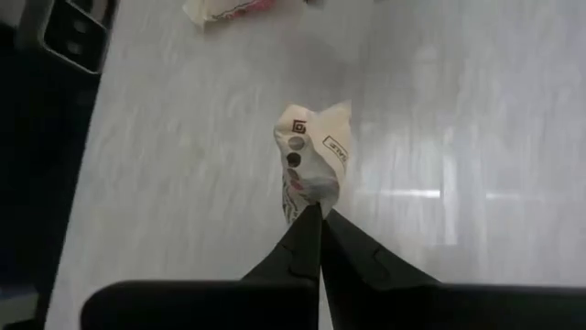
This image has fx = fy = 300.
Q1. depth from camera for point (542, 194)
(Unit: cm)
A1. 14.9 cm

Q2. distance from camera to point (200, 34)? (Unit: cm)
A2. 22.0 cm

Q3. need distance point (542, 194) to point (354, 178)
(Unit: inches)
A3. 3.7 in

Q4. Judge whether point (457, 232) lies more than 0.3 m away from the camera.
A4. Nope

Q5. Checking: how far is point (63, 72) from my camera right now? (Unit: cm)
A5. 21.6 cm

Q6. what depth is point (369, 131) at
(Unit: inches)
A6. 6.9 in

